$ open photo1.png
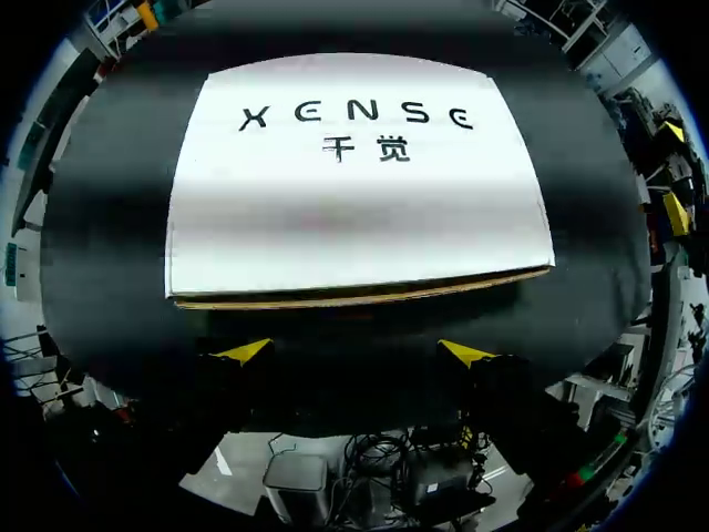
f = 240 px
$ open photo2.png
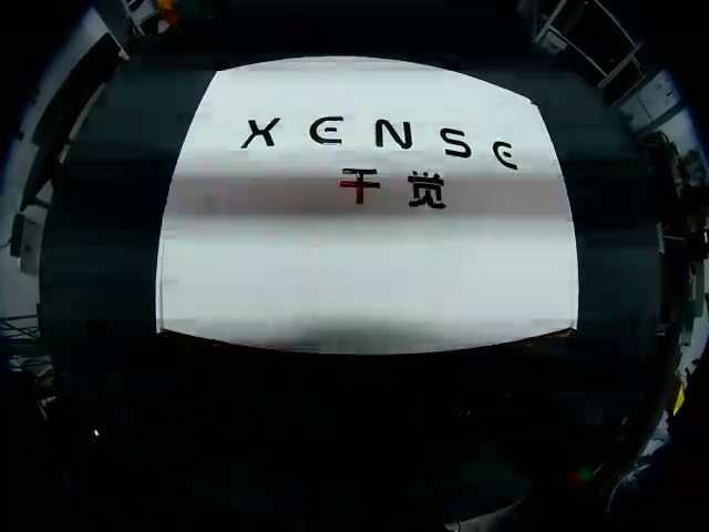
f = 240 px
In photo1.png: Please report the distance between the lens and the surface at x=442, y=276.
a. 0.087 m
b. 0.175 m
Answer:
a. 0.087 m
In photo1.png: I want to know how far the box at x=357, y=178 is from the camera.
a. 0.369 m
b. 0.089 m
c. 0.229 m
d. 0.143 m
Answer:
b. 0.089 m
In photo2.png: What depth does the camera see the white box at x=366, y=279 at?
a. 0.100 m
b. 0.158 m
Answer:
a. 0.100 m
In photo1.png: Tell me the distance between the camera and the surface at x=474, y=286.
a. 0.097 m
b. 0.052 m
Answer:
a. 0.097 m
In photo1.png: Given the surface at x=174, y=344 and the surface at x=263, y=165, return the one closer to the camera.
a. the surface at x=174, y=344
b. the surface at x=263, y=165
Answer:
b. the surface at x=263, y=165
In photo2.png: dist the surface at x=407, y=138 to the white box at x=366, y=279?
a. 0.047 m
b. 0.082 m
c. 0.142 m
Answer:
b. 0.082 m
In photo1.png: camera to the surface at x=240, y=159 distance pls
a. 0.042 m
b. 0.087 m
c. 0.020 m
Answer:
b. 0.087 m
